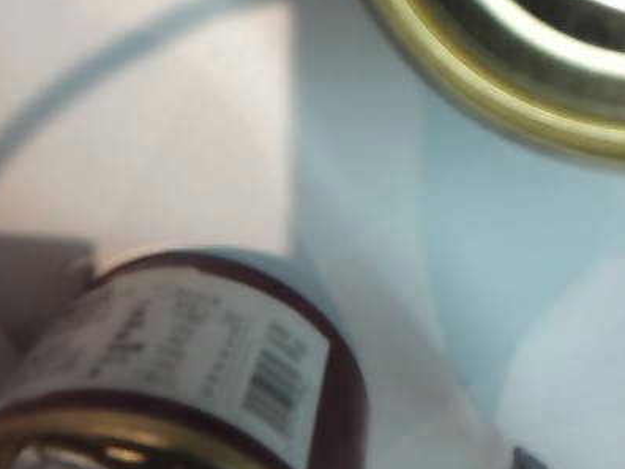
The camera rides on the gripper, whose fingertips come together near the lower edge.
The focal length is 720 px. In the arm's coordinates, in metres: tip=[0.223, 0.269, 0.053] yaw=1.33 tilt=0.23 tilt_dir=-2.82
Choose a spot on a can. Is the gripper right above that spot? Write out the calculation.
Can: at (182, 419)
Spot straight below the gripper: (259, 372)
Gap right in the image ≈ -0.001 m
Gap up in the image ≈ 0.017 m (as if seen from straight overhead; perspective puts the point's pixel below the landing spot)
Image right, in the arm's axes = (cos(yaw), sin(yaw)) = (cos(1.33), sin(1.33)) = (0.238, 0.971)
Image up, in the arm's axes = (-sin(yaw), cos(yaw)) = (-0.971, 0.238)
Move = gap right × image right + gap up × image up = -0.001 × (0.238, 0.971) + 0.017 × (-0.971, 0.238) = (-0.017, 0.003) m
Goal = tip + move = (0.223, 0.269) + (-0.017, 0.003) = (0.206, 0.272) m
Distance to move = √((-0.017)² + 0.003²) = 0.017 m
Lined up (within 0.02 m)? 0.017 < 0.02, so yes
